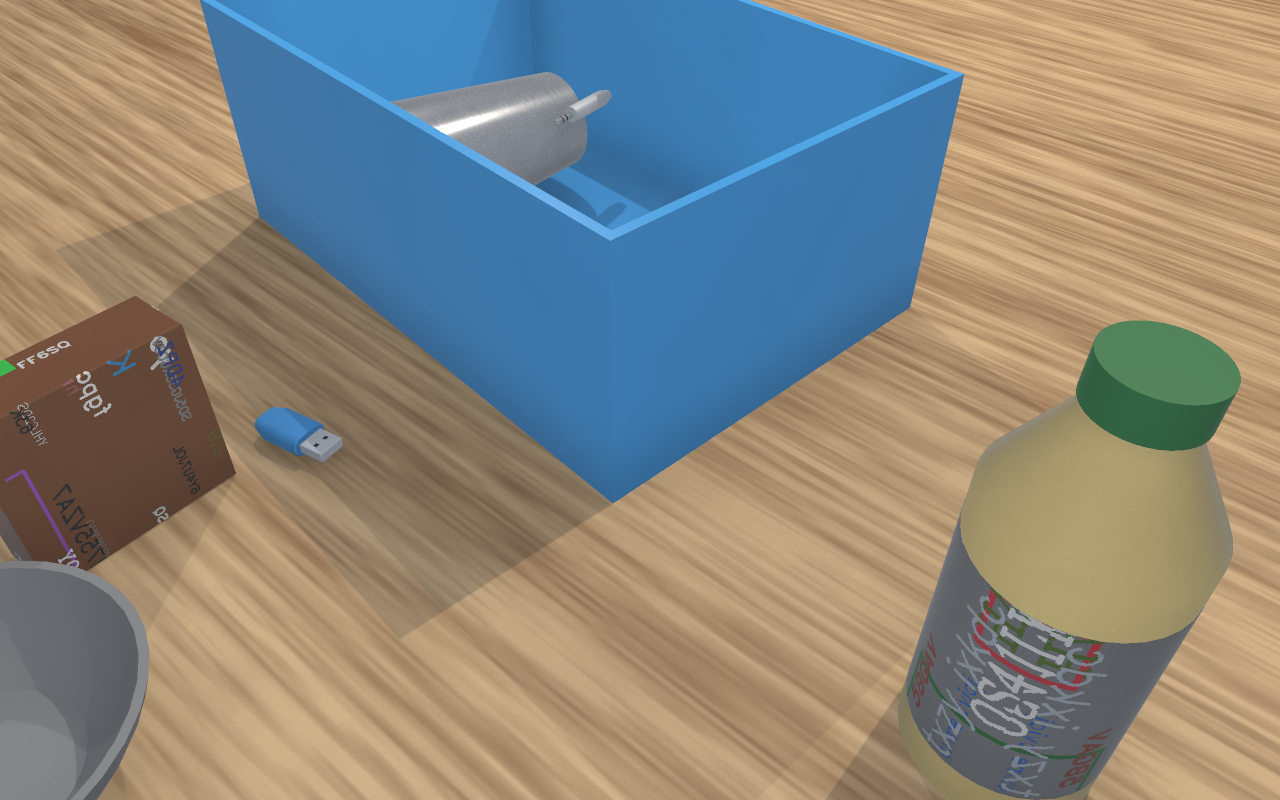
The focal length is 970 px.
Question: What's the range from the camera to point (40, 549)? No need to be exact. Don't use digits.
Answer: Thirty-four centimetres

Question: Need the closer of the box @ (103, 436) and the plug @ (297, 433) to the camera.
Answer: The box

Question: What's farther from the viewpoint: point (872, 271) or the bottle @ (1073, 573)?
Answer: Point (872, 271)

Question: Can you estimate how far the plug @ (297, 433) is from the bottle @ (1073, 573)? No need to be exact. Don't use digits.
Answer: Thirty centimetres

